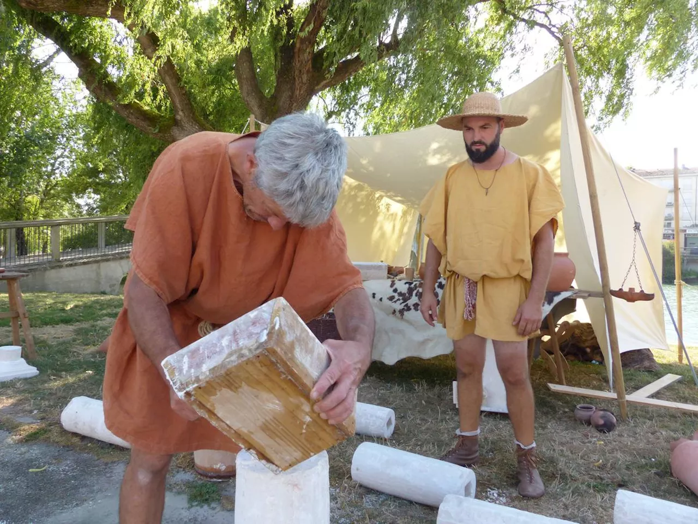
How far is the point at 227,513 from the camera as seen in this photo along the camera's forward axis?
2309mm

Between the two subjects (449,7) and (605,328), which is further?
(449,7)

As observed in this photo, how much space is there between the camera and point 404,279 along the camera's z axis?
4.86 metres

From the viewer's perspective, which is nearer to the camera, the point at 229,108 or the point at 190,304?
the point at 190,304

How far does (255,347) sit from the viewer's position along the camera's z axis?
0.91 metres

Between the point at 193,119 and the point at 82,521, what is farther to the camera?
the point at 193,119

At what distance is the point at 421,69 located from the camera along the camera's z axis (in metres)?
7.34

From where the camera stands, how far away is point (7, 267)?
11.3 metres

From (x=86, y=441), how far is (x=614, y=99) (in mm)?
7322

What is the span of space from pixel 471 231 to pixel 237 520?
72.9 inches

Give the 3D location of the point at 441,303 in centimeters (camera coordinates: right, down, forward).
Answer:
(50, 22, 302)

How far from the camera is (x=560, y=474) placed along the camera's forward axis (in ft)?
9.04

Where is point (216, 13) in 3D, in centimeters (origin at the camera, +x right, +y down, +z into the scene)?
(-164, -306, 694)

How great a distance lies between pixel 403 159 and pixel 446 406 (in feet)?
8.13

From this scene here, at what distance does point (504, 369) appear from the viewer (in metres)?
2.64

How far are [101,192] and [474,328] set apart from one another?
71.0ft

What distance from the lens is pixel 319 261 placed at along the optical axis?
1633 millimetres

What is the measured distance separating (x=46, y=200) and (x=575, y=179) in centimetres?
2212

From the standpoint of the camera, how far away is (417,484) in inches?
93.7

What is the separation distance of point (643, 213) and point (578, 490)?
3.76 meters

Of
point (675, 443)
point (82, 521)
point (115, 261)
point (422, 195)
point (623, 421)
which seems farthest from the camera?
point (115, 261)

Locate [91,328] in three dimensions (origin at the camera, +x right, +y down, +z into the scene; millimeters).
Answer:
(-2914, 749, 6355)

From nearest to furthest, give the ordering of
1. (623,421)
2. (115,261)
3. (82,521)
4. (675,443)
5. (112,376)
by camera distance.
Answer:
(112,376) < (82,521) < (675,443) < (623,421) < (115,261)
